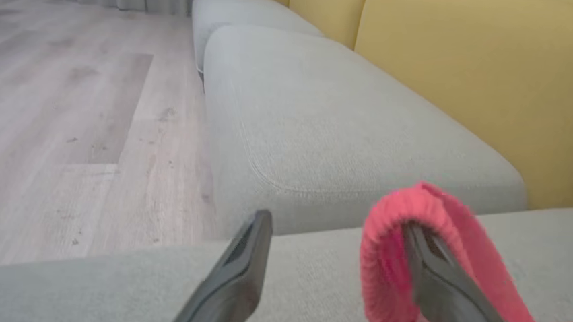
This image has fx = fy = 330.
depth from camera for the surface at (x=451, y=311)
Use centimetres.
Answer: 6.4
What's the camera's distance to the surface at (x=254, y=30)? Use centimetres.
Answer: 122.6
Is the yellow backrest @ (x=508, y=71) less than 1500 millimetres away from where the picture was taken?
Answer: Yes.
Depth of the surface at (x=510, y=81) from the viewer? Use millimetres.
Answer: 683
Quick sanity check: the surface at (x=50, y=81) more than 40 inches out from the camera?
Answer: Yes.
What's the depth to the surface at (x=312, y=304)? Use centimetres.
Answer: 23.6
